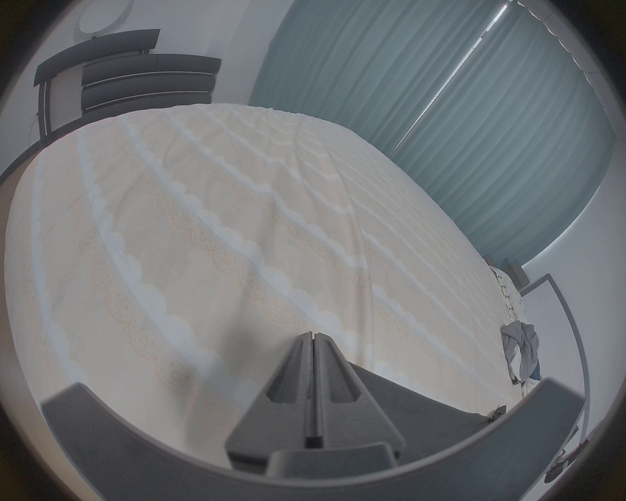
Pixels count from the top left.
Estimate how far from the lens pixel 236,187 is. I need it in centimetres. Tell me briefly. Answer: Roughly 17.5 cm from the viewpoint.
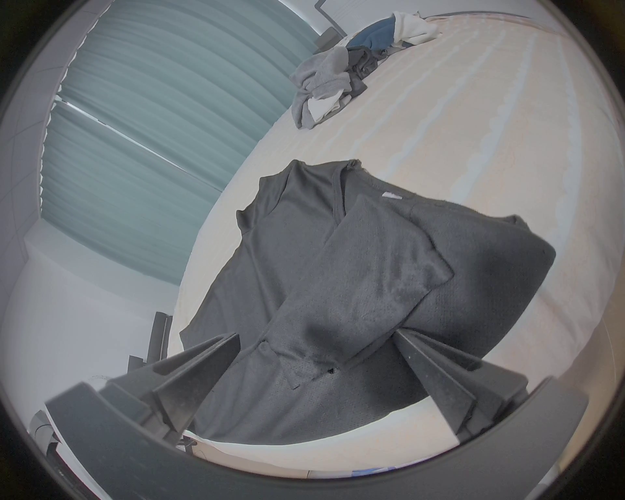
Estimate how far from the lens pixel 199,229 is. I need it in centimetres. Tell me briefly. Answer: Roughly 173.2 cm from the viewpoint.
